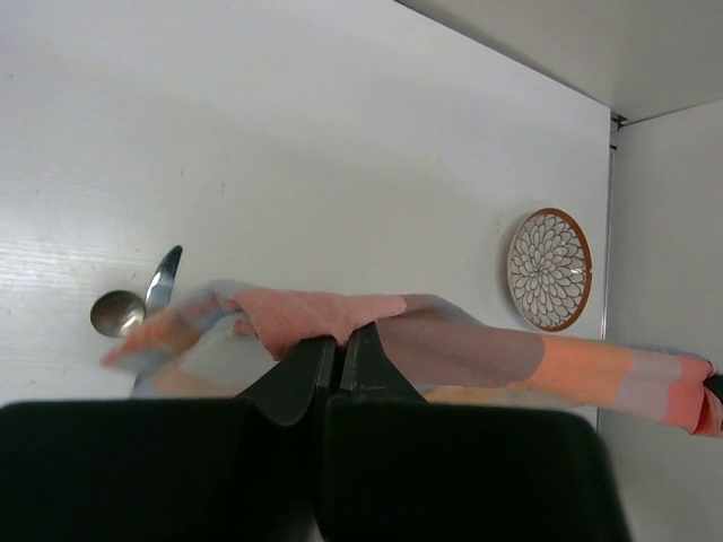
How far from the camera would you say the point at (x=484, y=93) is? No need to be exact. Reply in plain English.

The point at (x=484, y=93) lies at roughly 70 centimetres from the camera.

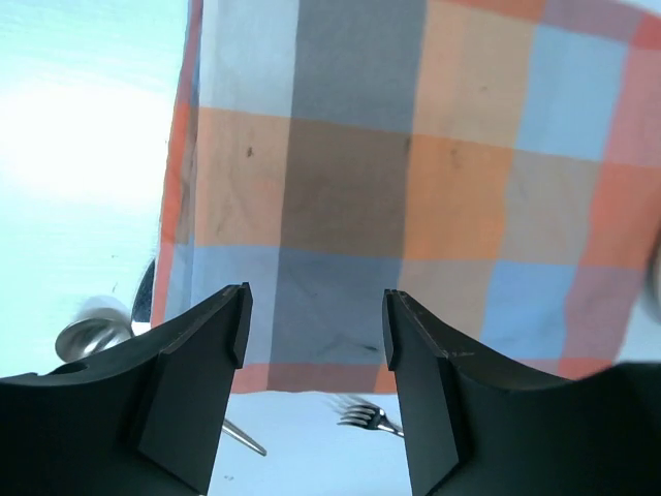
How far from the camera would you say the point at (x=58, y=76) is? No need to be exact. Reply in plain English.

The point at (x=58, y=76) lies at roughly 27 centimetres from the camera.

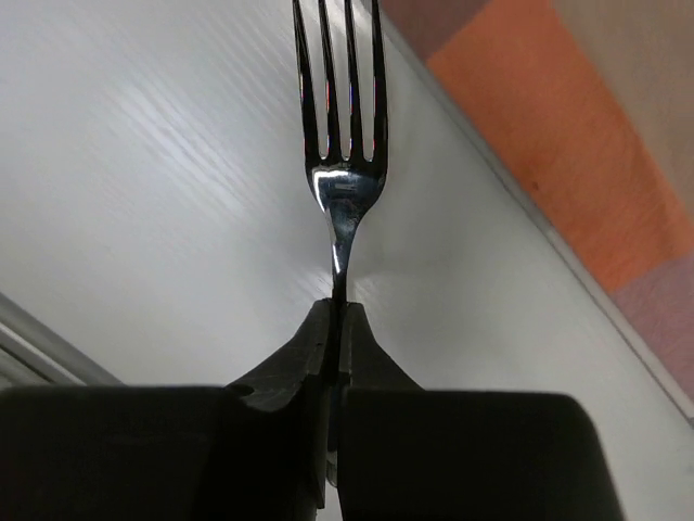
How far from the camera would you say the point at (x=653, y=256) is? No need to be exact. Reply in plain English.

The point at (x=653, y=256) lies at roughly 15 centimetres from the camera.

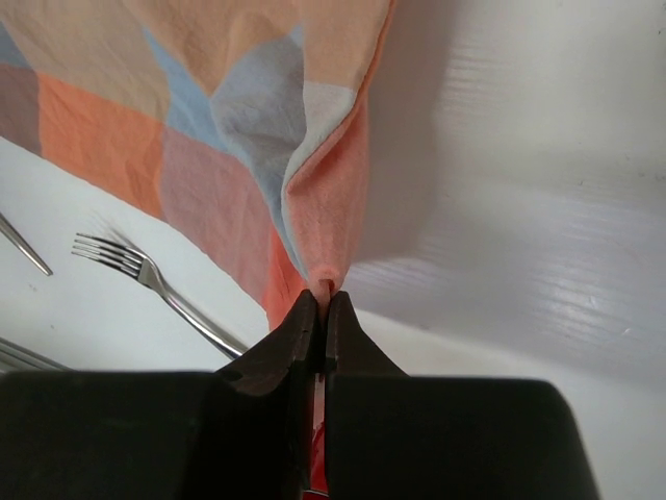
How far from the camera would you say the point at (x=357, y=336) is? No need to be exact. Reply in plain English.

The point at (x=357, y=336) lies at roughly 10 centimetres from the camera.

